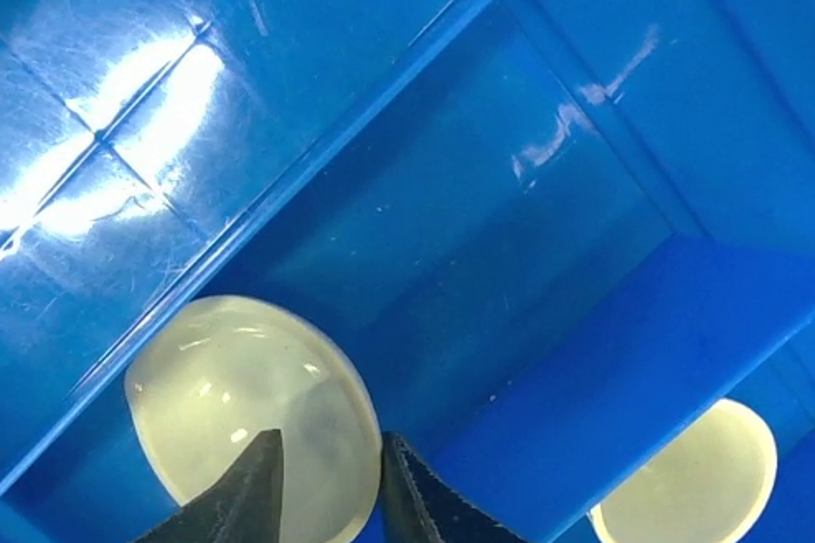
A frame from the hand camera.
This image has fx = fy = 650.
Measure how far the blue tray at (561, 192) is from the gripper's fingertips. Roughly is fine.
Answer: The fingertips are 87 mm from the blue tray.
